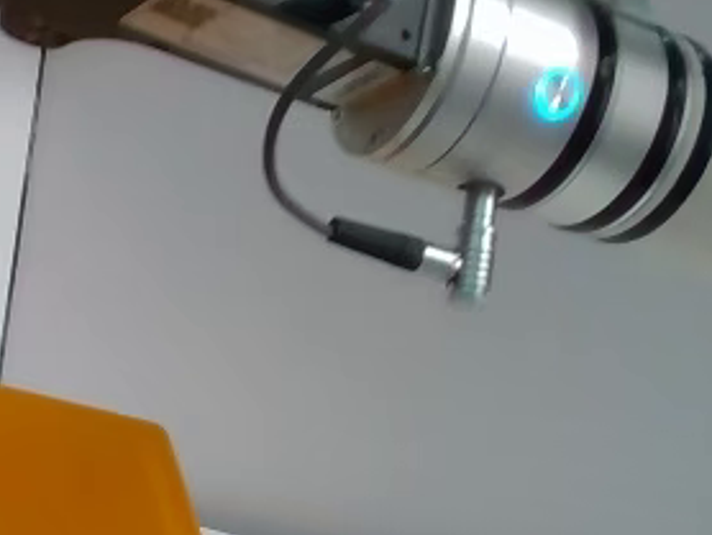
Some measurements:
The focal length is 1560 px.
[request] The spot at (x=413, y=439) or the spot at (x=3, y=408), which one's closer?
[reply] spot at (x=3, y=408)
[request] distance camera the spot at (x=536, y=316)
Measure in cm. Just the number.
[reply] 79.9
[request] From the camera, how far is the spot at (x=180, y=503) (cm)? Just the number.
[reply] 50.7
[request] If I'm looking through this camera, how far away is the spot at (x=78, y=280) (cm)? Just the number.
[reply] 83.8
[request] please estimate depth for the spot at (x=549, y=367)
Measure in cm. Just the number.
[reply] 79.9
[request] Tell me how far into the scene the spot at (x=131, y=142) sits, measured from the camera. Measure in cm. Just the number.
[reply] 82.6
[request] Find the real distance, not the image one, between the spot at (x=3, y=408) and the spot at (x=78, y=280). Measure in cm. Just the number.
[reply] 32.6
